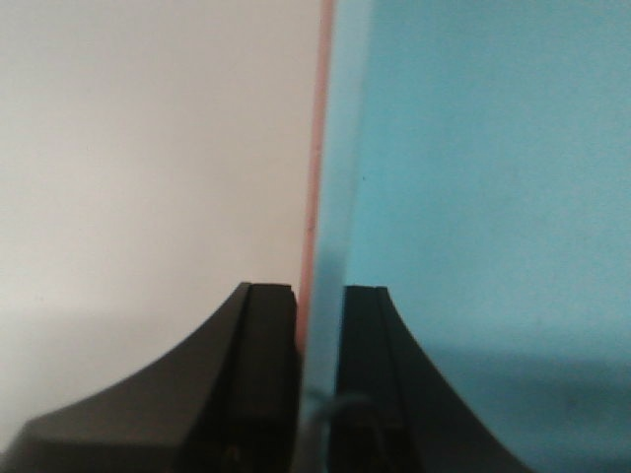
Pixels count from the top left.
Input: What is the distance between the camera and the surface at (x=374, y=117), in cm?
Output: 19.0 centimetres from the camera.
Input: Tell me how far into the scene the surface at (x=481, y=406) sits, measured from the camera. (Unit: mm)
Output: Roughly 205 millimetres from the viewpoint.
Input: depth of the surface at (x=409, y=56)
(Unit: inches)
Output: It's roughly 7.3 inches from the lens.
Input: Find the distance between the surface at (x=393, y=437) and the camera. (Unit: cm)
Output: Depth: 6.8 centimetres.
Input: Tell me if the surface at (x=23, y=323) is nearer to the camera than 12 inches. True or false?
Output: True
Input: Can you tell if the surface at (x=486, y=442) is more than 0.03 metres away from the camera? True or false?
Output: True
